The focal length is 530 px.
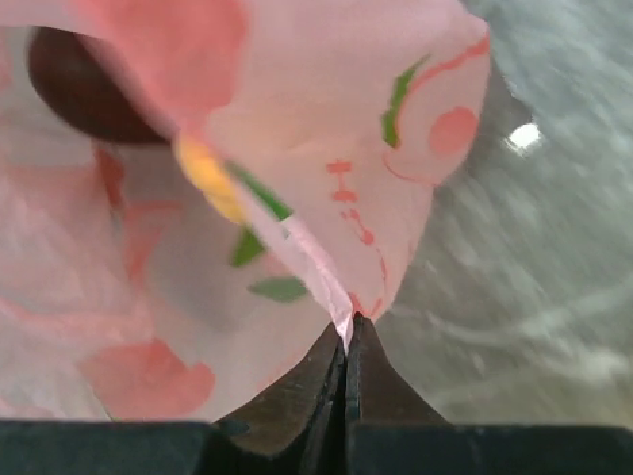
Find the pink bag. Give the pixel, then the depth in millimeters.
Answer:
(130, 252), 280 millimeters

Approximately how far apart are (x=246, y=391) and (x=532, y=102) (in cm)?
19.8

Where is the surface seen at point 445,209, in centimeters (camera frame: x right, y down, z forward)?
(6.2, -1.4, 25.2)

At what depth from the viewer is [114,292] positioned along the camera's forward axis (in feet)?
0.888

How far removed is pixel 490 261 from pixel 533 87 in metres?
0.081

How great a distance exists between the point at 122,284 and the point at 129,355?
0.036 meters

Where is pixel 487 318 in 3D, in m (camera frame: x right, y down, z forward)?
(0.081, 0.038, 0.244)

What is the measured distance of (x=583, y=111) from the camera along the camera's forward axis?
0.729 ft

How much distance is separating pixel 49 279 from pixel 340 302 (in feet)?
0.592

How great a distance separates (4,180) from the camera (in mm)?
257

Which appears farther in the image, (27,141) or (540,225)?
(27,141)

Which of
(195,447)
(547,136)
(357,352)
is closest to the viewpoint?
(195,447)

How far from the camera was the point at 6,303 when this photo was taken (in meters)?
0.245

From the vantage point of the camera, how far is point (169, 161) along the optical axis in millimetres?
273

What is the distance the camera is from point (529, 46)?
0.760ft

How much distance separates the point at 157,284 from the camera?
28.1cm

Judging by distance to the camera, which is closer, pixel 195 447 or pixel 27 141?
pixel 195 447

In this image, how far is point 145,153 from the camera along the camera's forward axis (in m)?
0.273
